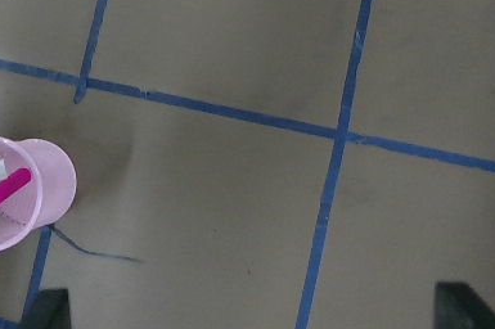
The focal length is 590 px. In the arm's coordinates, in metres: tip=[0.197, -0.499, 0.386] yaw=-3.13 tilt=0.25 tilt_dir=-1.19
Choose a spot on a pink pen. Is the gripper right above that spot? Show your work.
Pink pen: at (3, 189)
Going straight down, the gripper lands at: (259, 205)
Error right in the picture ≈ -0.208 m
Error up in the picture ≈ 0.020 m
Picture right, in the arm's axes = (cos(yaw), sin(yaw)) = (cos(-3.13), sin(-3.13)) = (-1.000, -0.012)
Picture up, in the arm's axes = (-sin(yaw), cos(yaw)) = (0.012, -1.000)
Move = error right × picture right + error up × picture up = -0.208 × (-1.000, -0.012) + 0.020 × (0.012, -1.000) = (0.208, -0.018) m
New position = tip + move = (0.197, -0.499) + (0.208, -0.018) = (0.405, -0.517) m
Distance to move = √(0.208² + (-0.018)²) = 0.209 m
Lined up (within 0.02 m)? 0.209 ≥ 0.02, so no
